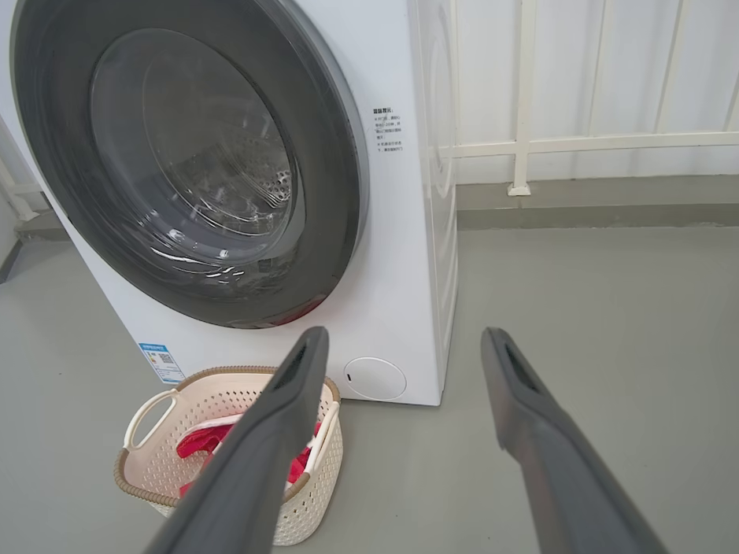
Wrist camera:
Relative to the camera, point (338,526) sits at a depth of 0.536 m.
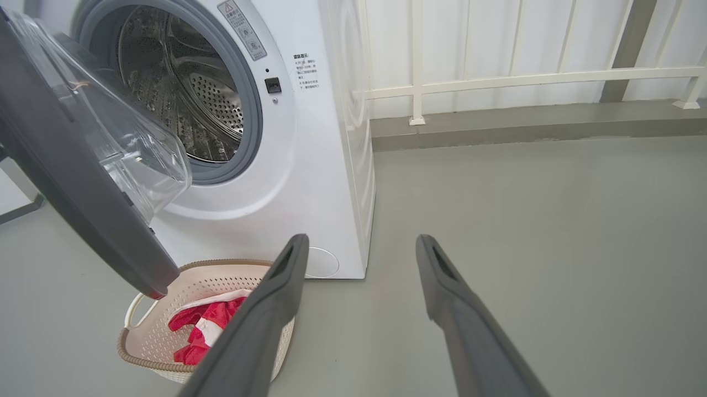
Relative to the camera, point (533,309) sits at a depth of 0.558 m.
